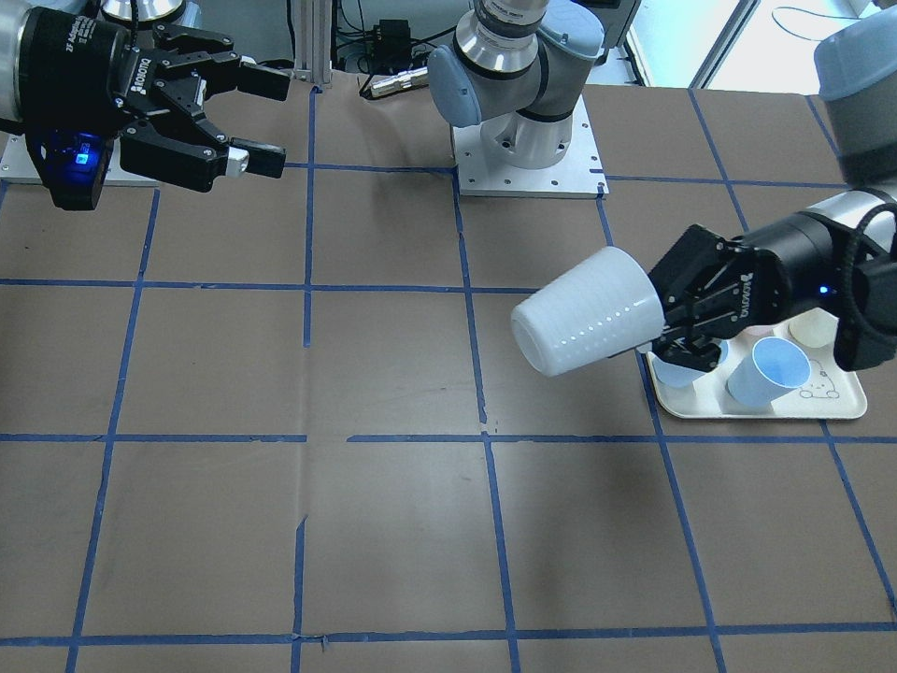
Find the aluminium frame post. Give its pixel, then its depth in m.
(313, 63), 1.160 m
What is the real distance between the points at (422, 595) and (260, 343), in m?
0.396
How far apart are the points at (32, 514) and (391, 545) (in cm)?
43.7
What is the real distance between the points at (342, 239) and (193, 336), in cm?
27.5
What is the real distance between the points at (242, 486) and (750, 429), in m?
0.688
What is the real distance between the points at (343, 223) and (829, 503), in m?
0.768
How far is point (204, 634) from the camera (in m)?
0.733
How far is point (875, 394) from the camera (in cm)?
92.3
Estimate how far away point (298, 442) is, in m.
0.852
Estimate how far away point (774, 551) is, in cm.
80.6
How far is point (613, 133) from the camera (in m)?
1.160
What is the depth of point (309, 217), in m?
1.030
